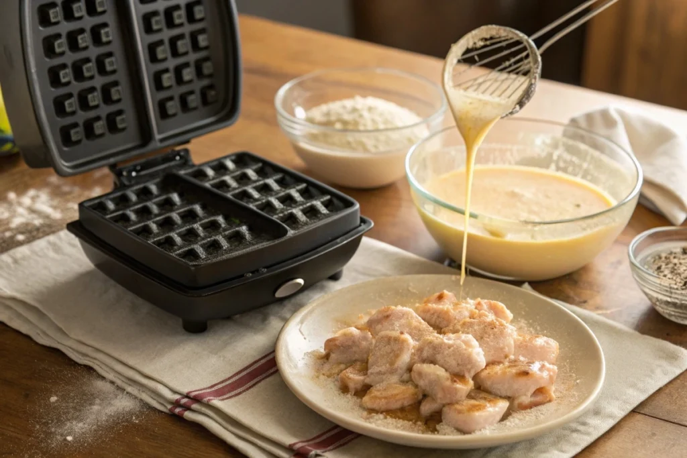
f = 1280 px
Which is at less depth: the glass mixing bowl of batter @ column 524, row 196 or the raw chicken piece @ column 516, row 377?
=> The raw chicken piece is nearer the lens.
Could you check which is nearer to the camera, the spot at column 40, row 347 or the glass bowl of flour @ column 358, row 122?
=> That's the spot at column 40, row 347.
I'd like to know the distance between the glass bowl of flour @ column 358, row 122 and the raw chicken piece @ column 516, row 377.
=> Just about 45.7 centimetres.
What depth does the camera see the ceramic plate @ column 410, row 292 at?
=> The depth is 116.6 centimetres.
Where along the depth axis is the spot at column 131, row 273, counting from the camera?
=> Roughly 113.5 centimetres.
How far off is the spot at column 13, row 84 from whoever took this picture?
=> 115.9 centimetres from the camera.
